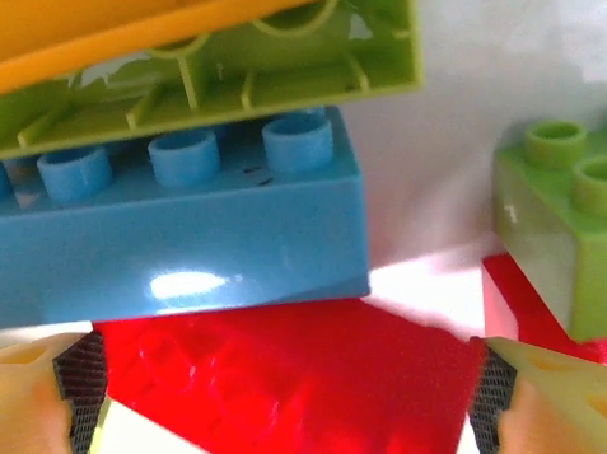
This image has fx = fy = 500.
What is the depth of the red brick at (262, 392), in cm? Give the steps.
True size ≈ 6.7 cm
Edges: (108, 392), (472, 392)
Size in pixels = 472 - 108 = 364 px
Distance from the camera = focal length × true size / size in pixels = 500 × 6.7 / 364 = 9.2 cm
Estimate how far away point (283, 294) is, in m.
0.072
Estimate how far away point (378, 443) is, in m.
0.079
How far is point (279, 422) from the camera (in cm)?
8.4
